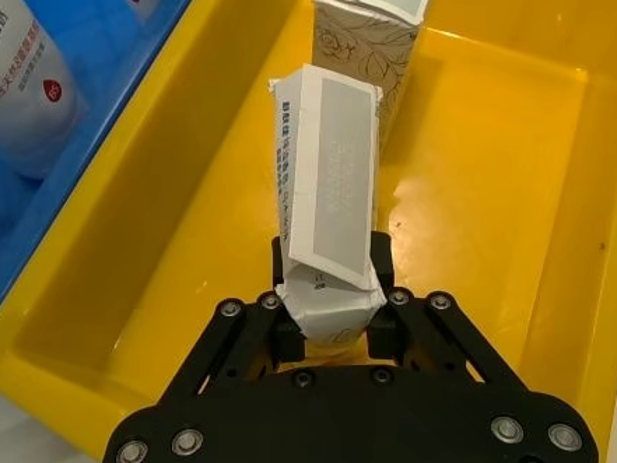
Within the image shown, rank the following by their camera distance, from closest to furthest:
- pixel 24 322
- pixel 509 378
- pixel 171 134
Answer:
pixel 509 378 → pixel 24 322 → pixel 171 134

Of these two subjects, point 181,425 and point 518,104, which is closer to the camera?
point 181,425

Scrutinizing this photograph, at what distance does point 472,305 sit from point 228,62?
0.149 meters

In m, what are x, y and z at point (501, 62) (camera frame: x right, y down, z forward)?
(0.097, -0.085, 0.270)

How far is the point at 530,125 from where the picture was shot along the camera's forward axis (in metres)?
0.258

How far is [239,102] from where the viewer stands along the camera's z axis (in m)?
0.267

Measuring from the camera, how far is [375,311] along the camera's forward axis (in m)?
0.157

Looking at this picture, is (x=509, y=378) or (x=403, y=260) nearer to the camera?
(x=509, y=378)

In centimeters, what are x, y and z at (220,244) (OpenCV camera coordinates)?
(-4.0, 0.5, 24.9)

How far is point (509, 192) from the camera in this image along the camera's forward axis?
24.8cm

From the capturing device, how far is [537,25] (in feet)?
0.823

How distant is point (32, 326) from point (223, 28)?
0.448ft

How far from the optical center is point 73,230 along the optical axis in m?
0.182

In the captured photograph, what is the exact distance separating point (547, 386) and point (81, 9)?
0.983 feet

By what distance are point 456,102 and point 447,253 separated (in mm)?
77

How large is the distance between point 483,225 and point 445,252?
0.021 m

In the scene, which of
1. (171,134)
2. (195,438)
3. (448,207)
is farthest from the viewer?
(448,207)

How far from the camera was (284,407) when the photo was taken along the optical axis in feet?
0.389

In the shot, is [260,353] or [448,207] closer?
[260,353]

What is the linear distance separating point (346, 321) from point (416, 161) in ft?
0.397

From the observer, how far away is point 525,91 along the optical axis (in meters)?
0.264

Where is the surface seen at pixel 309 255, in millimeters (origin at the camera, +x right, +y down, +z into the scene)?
(0, 6, 140)

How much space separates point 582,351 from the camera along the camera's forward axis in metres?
0.171
